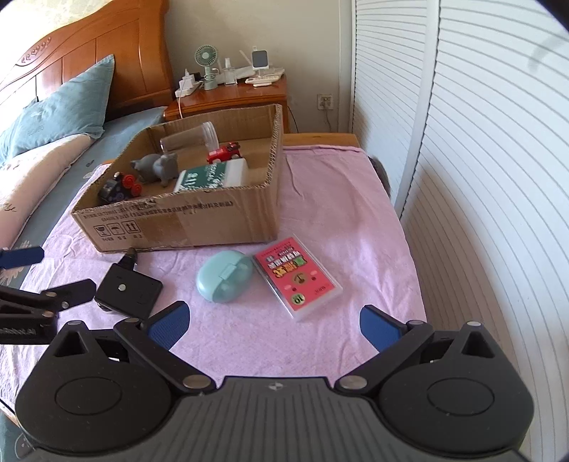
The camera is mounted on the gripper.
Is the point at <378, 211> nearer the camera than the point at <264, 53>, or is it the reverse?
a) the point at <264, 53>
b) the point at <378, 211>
b
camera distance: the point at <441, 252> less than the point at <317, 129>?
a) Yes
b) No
a
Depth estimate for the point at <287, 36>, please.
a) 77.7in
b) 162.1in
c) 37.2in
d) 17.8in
c
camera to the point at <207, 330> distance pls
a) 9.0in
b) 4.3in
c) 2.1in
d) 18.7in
a
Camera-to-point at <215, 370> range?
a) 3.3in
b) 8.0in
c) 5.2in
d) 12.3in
b
